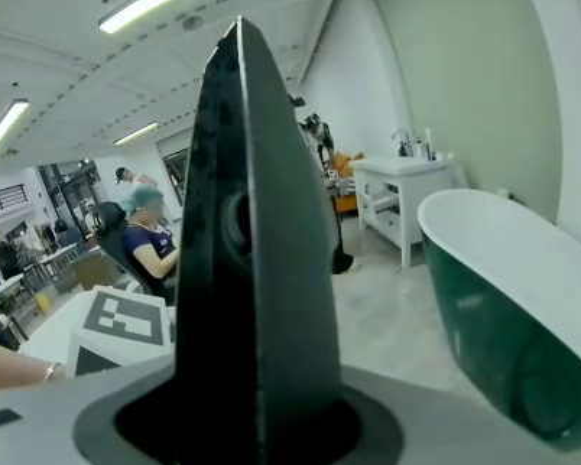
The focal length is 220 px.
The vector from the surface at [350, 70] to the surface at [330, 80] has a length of 0.86 m.
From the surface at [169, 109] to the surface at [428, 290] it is 5.36 m.
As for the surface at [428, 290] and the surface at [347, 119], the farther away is the surface at [347, 119].
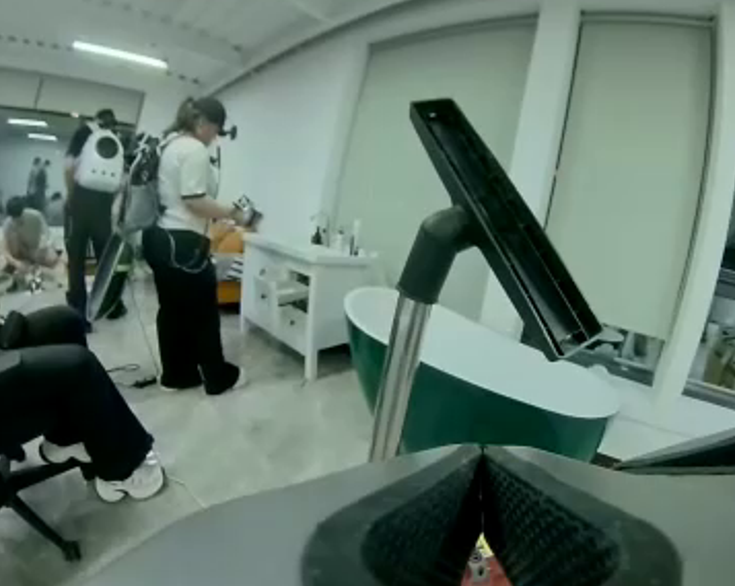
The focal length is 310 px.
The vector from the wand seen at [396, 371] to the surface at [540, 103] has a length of 1.73 m.
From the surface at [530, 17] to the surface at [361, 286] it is 2.13 m.
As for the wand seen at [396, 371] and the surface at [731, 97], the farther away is the surface at [731, 97].
